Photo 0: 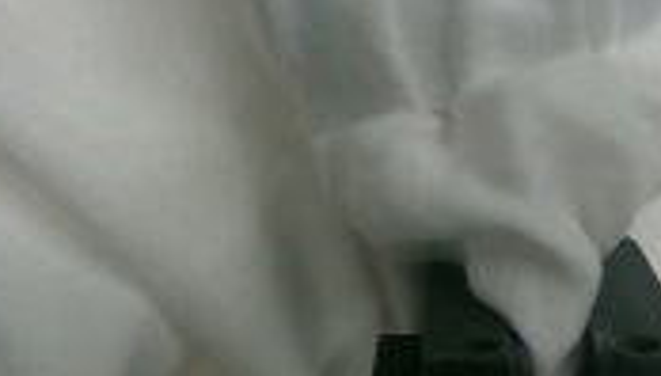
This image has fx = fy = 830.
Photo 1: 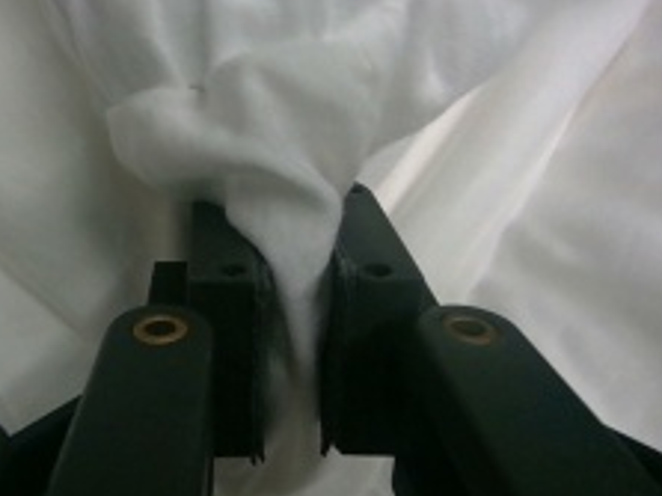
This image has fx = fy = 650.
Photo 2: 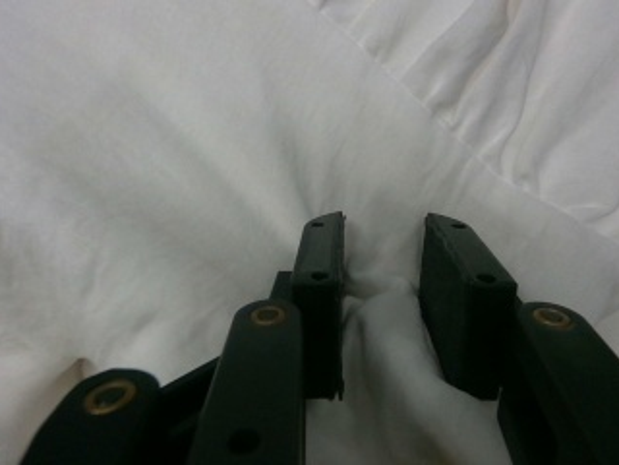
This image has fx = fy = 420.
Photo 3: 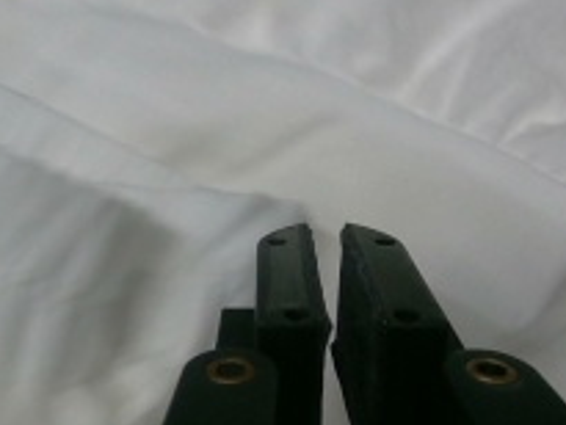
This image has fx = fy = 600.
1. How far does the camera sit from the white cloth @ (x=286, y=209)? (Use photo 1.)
0.090 metres.
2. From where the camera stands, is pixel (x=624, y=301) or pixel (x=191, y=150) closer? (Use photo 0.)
Pixel (x=624, y=301).
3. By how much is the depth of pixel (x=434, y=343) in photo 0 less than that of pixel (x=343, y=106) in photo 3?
0.136 metres.
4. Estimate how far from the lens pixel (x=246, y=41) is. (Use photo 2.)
0.156 metres.
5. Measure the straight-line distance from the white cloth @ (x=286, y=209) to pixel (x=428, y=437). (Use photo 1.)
0.035 metres.
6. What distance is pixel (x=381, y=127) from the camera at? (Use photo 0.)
0.095 metres.
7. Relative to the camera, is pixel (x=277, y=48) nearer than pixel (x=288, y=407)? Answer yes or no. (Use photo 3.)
No.
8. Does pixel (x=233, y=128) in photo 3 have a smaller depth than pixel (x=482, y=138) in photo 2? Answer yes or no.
No.
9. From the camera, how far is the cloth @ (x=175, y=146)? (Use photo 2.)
0.156 metres.
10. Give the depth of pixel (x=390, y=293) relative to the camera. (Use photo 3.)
0.084 metres.
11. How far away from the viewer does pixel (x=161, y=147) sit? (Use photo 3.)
0.219 metres.
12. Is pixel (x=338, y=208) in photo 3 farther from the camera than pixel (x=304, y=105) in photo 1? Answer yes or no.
Yes.
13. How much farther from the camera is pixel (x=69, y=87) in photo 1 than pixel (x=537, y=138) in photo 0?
0.028 metres.
